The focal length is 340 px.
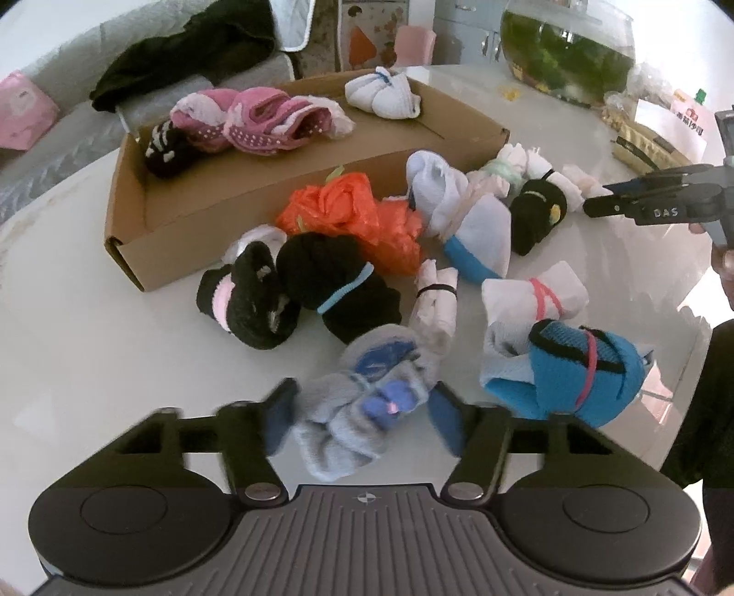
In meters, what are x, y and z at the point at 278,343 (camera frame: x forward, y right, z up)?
(0.182, -0.048, -0.016)

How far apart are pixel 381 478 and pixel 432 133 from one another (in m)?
0.349

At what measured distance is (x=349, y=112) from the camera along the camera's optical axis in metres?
0.368

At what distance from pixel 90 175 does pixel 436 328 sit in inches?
18.96

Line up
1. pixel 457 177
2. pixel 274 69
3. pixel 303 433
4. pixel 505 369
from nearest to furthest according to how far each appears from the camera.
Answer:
pixel 303 433, pixel 505 369, pixel 457 177, pixel 274 69

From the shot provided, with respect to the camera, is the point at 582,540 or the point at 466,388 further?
the point at 466,388

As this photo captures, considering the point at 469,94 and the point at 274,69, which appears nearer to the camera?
the point at 469,94

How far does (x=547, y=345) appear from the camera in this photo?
0.468 ft

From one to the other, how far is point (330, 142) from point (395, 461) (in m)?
0.300

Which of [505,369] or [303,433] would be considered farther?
[505,369]

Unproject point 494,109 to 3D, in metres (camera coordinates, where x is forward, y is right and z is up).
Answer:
(0.423, 0.192, 0.304)

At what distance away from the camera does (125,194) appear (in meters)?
0.220

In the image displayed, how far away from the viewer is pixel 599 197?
0.241 m

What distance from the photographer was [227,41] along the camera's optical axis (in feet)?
2.636

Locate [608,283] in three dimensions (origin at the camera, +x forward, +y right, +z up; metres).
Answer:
(0.222, 0.192, 0.024)

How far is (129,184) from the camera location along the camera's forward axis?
9.25 inches

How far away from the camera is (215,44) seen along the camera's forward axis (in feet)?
2.584

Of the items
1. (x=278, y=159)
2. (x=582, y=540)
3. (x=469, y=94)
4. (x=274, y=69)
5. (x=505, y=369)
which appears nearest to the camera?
(x=582, y=540)

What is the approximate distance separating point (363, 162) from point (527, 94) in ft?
1.748

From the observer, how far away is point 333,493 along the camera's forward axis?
0.061 m

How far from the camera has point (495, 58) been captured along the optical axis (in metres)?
1.016

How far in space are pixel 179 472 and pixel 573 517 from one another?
0.081 meters

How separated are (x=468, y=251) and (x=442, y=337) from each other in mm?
66
